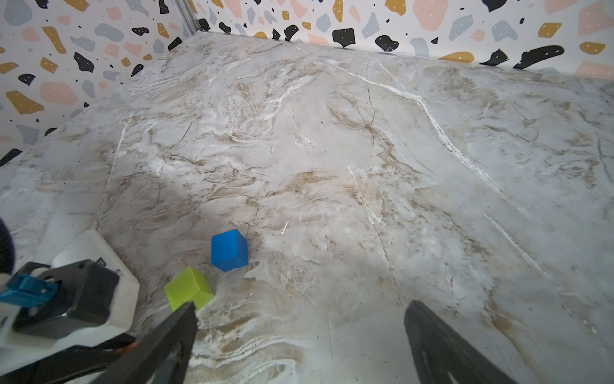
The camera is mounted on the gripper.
Query: In this picture, how far from the camera is the blue cube at [229, 249]? Round it.
Result: 23 cm
Query: In three-dimensional space, how far apart are pixel [514, 121] and pixel [295, 249]? Round it.
Result: 34 cm
Query: Pixel [514, 121] vs the green cube at [188, 292]: is the first one nearer the camera? Write 1 for yes and 0 for no.
Result: 0
Query: Looking at this photo, would you say pixel [295, 249] is nearer to the camera than pixel [278, 93]? Write 1 for yes and 0 for no.
Result: 1
Query: Of pixel [112, 330] and pixel [497, 56], which one is farther from the camera?
Result: pixel [497, 56]
